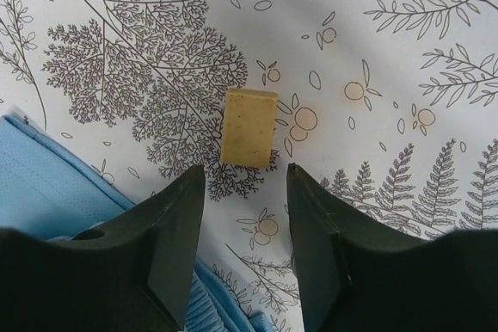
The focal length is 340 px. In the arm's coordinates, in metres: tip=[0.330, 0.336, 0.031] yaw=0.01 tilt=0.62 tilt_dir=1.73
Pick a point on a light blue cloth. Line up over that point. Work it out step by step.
Light blue cloth: at (33, 187)
Going straight down, the gripper lands at: (245, 172)
Gap right in the picture ~ -0.109 m
Gap up in the picture ~ -0.015 m
Picture right, in the arm's axes = (cos(yaw), sin(yaw)) = (cos(0.01), sin(0.01)) = (1.000, 0.010)
Picture up, in the arm's axes = (-sin(yaw), cos(yaw)) = (-0.010, 1.000)
Move = gap right * picture right + gap up * picture up = -0.109 * (1.000, 0.010) + (-0.015) * (-0.010, 1.000) = (-0.109, -0.016) m
New position = tip + move = (0.330, 0.336) + (-0.109, -0.016) = (0.221, 0.320) m
Length of the move = sqrt((-0.109)**2 + (-0.016)**2) = 0.110 m
Lined up to begin with (within 0.02 m)? 0.110 >= 0.02, so no
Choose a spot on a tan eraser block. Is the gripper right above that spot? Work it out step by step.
Tan eraser block: at (250, 108)
Going straight down, the gripper lands at: (245, 172)
Gap right in the picture ~ 0.002 m
Gap up in the picture ~ 0.029 m
Picture right, in the arm's axes = (cos(yaw), sin(yaw)) = (cos(0.01), sin(0.01)) = (1.000, 0.010)
Picture up, in the arm's axes = (-sin(yaw), cos(yaw)) = (-0.010, 1.000)
Move = gap right * picture right + gap up * picture up = 0.002 * (1.000, 0.010) + 0.029 * (-0.010, 1.000) = (0.002, 0.029) m
New position = tip + move = (0.330, 0.336) + (0.002, 0.029) = (0.332, 0.365) m
Length of the move = sqrt(0.002**2 + 0.029**2) = 0.029 m
Lined up (within 0.02 m)? 0.029 >= 0.02, so no
